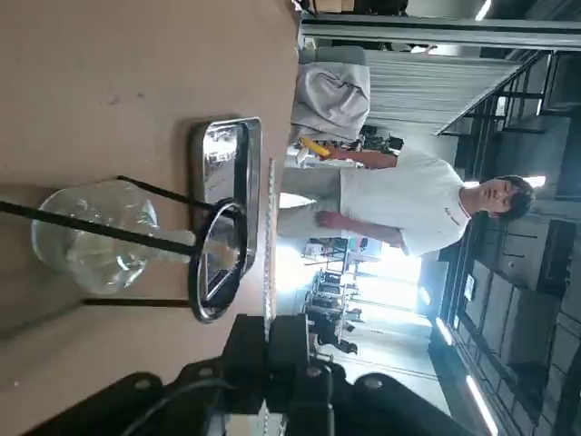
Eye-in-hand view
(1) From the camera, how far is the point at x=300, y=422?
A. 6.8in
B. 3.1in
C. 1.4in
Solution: B
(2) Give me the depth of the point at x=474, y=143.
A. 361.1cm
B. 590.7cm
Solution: B
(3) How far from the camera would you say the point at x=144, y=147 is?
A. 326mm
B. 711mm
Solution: A
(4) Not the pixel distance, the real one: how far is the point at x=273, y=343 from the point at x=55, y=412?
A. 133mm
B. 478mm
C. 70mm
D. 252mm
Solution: D
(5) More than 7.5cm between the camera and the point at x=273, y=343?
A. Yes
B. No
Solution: A
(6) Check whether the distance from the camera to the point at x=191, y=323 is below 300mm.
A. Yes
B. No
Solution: B
